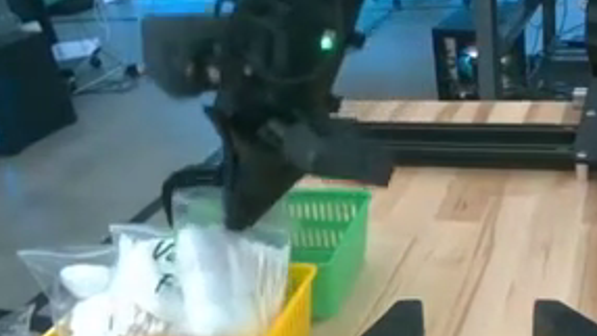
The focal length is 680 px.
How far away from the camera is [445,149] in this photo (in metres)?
0.70

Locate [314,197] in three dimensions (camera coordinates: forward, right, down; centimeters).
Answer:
(58.0, 1.5, 2.5)

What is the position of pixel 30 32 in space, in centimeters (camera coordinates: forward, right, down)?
(390.9, -137.4, -70.3)

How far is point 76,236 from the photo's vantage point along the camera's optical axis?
2.71m

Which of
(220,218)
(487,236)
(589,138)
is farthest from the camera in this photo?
(589,138)

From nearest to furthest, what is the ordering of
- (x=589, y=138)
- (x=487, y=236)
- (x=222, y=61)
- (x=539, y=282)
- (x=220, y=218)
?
(x=222, y=61)
(x=220, y=218)
(x=539, y=282)
(x=487, y=236)
(x=589, y=138)

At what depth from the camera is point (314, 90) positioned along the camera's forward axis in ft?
1.26

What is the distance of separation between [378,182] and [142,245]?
0.18m

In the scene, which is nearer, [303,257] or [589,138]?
[303,257]

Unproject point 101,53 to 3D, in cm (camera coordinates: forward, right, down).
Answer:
(507.1, -132.8, -78.6)

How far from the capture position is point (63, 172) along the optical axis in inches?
131.44

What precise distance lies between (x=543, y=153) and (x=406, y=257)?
0.657ft

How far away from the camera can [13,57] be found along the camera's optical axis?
12.249 feet

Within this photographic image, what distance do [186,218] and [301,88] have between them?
0.13 m

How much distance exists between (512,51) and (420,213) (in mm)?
2149

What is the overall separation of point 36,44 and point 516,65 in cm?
249.9

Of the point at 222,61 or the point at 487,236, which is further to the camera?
the point at 487,236

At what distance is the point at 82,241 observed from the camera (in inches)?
104.96

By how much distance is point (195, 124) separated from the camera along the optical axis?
364.1cm

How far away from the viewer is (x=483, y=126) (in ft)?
2.42

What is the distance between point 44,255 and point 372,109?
494 mm

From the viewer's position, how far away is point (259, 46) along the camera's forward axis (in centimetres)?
37.1

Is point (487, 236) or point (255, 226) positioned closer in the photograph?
point (255, 226)
